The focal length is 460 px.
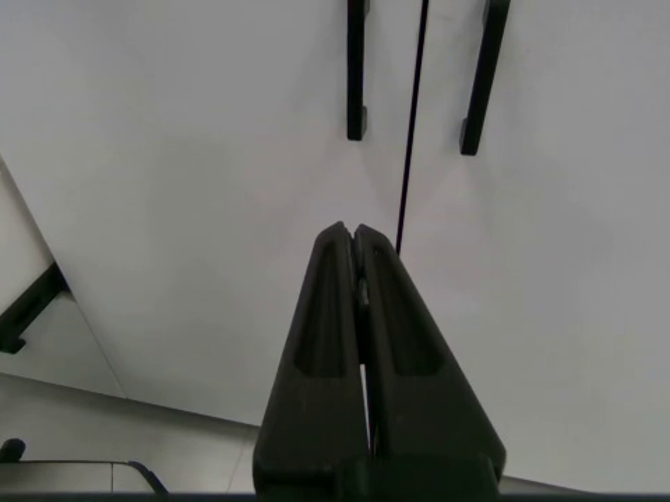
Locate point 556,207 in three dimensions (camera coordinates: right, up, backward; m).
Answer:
(0.173, 0.034, -0.362)

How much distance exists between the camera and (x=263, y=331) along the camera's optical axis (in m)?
0.540

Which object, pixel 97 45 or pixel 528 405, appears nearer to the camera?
pixel 97 45

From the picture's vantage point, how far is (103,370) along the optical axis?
2.246 feet

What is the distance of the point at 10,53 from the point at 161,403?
54.5 cm

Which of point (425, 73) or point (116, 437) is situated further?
point (116, 437)

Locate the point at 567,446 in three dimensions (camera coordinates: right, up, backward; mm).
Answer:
(288, -244, -573)

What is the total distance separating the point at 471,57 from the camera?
30.3 cm

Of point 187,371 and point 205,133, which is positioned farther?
point 187,371

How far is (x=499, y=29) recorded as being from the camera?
0.266 metres

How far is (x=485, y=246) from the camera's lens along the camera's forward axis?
40.0 cm

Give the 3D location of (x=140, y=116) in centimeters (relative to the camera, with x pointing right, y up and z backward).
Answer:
(-16.5, 11.4, -37.7)

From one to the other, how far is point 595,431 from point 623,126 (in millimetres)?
392

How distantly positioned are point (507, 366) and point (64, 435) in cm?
65.5

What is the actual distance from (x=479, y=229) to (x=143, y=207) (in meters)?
0.319

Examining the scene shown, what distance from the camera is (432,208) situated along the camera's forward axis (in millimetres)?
386

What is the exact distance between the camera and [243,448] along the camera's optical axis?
2.238 ft

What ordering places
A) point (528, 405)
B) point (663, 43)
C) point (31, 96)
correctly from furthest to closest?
1. point (528, 405)
2. point (31, 96)
3. point (663, 43)

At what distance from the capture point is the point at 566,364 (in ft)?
1.563

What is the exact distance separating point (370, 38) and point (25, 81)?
0.294 metres

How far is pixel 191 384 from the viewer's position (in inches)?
25.90

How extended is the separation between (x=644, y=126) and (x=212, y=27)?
0.303 m

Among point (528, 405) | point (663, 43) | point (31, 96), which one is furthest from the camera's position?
point (528, 405)
